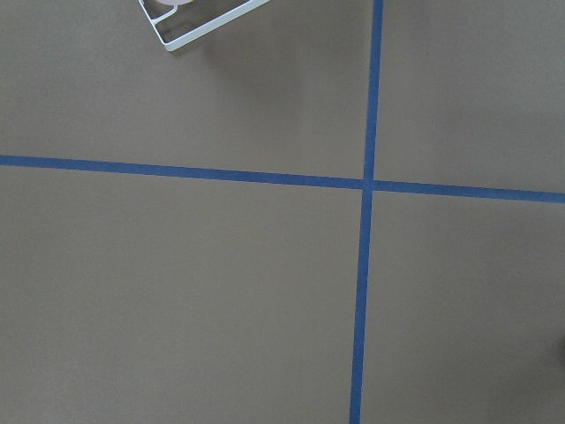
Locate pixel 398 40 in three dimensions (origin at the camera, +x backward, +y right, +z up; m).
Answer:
(-0.406, 0.114, 0.172)

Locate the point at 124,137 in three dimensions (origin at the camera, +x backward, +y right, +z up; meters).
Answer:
(-0.404, -0.157, 0.076)

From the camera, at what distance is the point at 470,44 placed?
40.5 centimetres

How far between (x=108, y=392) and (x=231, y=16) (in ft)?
1.260

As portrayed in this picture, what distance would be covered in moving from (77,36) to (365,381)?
440 mm

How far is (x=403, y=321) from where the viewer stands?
390 millimetres

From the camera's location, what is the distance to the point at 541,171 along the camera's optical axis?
0.397 m

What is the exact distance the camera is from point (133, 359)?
391 millimetres

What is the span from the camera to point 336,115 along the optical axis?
40.3 cm

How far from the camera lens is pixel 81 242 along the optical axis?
0.399 meters

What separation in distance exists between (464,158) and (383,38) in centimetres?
14.3

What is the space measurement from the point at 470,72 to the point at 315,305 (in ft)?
0.897

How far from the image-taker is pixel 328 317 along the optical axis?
391 mm

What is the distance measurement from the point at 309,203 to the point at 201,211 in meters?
0.105

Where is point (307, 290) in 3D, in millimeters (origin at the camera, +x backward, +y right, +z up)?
(-393, 24, -73)

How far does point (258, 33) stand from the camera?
40.8 centimetres

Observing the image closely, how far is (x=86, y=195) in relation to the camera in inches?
15.80

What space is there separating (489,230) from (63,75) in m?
0.446
